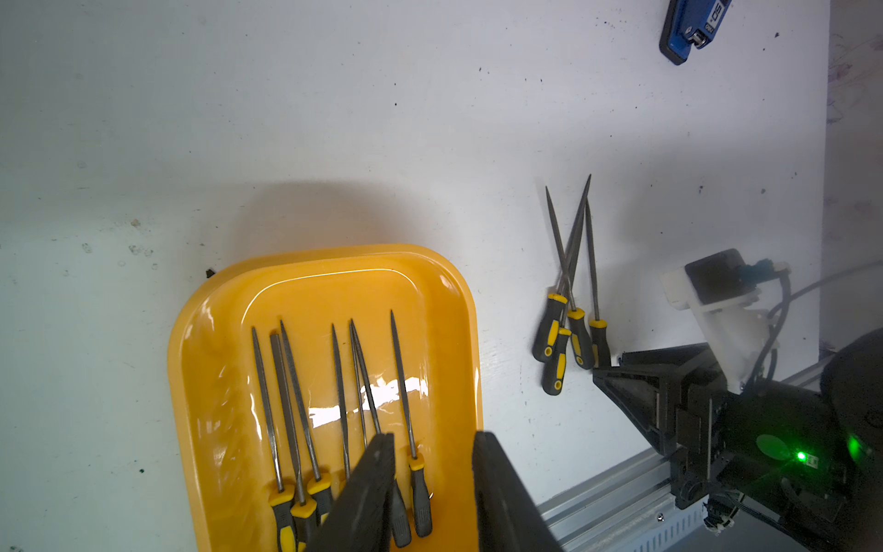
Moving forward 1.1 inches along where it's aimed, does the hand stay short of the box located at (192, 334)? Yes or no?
yes
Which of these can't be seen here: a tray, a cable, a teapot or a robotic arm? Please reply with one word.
Teapot
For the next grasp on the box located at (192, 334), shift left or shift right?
left
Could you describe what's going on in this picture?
Several slim metal tools with black and yellow handles lie in a shiny yellow-orange tray, and a few more are piled together on a white surface nearby. Dark gripper fingers poke in at the bottom edge, and a black robotic arm with a glowing green light reaches in from the right. Part of a blue object shows at the top.
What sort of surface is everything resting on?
A white, slightly marked tabletop
